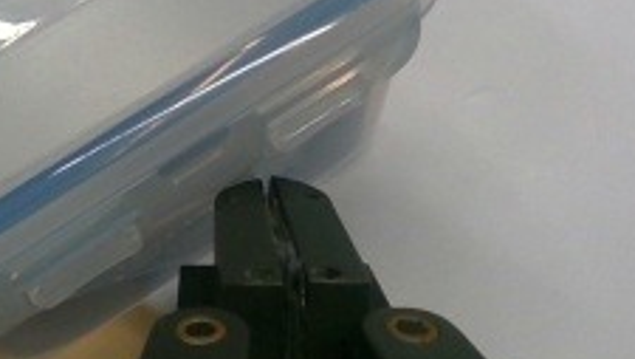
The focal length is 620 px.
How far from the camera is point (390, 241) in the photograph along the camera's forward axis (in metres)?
0.15

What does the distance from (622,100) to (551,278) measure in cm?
5.4

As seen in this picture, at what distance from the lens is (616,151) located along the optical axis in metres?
0.17

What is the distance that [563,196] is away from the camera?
16.0cm

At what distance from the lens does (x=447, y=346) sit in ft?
0.23

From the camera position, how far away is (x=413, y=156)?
0.16 metres

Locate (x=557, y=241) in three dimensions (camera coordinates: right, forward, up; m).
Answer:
(0.055, 0.155, -0.015)

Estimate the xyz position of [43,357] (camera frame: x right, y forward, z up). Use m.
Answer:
(-0.063, 0.133, -0.041)

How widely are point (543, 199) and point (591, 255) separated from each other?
0.02 metres

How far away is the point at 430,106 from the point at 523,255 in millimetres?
45

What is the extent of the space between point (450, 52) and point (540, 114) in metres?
0.03

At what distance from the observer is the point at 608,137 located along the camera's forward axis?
16.8 cm

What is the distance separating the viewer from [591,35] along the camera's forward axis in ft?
0.59

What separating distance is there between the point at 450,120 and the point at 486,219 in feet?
0.09

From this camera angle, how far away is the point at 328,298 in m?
0.08

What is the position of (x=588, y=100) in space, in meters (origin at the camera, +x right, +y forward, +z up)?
(0.068, 0.172, 0.020)

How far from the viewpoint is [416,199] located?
0.16 meters

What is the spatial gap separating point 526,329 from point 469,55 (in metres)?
0.07
